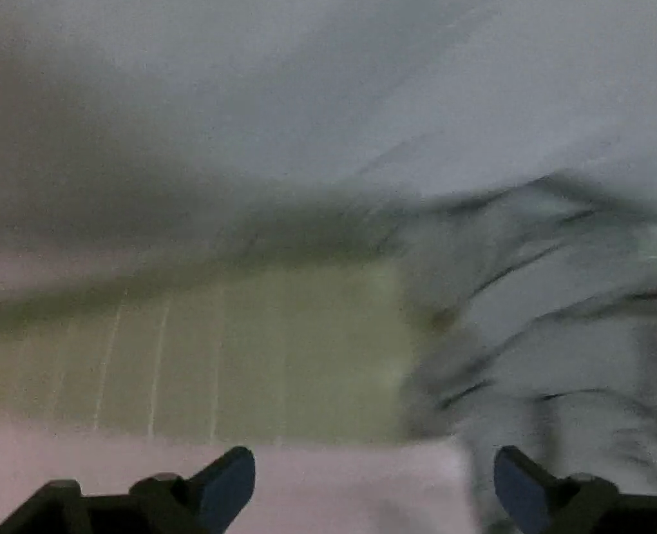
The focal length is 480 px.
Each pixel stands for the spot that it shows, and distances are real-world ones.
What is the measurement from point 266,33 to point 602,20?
17.6cm

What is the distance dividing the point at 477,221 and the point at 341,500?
0.632 feet

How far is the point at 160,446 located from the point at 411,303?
0.18m

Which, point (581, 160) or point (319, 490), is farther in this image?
point (581, 160)

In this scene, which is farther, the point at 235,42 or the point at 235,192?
the point at 235,192

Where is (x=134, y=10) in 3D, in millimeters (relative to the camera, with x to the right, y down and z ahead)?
(-112, -148, 227)

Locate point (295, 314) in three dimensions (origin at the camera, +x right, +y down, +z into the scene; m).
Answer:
(-0.020, 0.029, 0.288)

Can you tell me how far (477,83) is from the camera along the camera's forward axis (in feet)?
0.78

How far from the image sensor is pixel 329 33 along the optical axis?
0.23 meters

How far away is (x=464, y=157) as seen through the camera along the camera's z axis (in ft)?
0.89

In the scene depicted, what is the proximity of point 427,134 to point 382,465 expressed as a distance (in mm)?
183

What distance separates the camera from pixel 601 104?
0.747ft

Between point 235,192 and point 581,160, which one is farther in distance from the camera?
point 235,192

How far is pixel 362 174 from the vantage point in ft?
0.98

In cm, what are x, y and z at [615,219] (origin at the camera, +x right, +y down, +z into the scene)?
(18.3, -3.6, 26.9)

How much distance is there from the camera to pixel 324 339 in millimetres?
275

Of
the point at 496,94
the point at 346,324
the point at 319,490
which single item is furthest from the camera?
the point at 346,324

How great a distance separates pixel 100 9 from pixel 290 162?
15.6 centimetres

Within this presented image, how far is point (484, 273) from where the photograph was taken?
279 millimetres

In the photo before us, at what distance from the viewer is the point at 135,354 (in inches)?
9.84

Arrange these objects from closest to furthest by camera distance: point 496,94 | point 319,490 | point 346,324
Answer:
point 319,490
point 496,94
point 346,324

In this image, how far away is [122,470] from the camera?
7.70 inches

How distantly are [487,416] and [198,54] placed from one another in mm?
252
